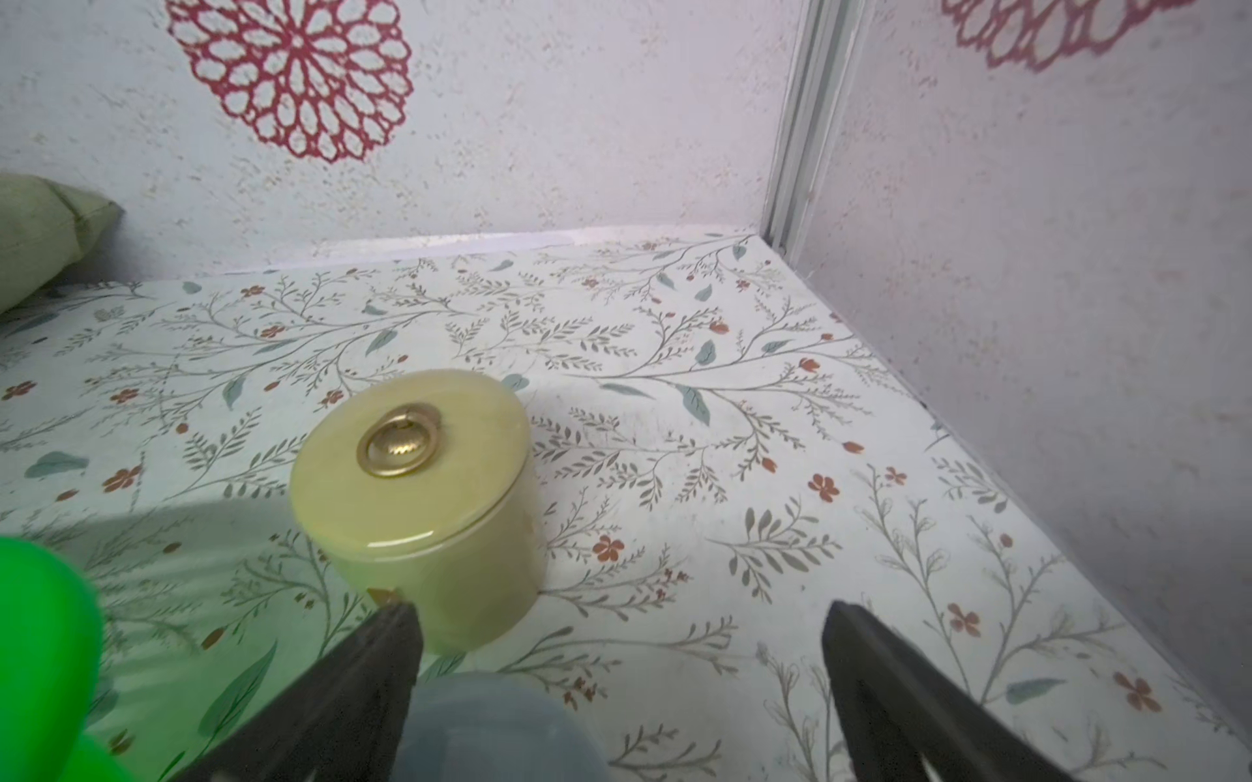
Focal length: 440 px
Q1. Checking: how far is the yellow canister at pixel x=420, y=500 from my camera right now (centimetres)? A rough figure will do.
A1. About 14 centimetres.

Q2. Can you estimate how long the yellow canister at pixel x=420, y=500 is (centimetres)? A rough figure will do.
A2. Around 11 centimetres, longest side.

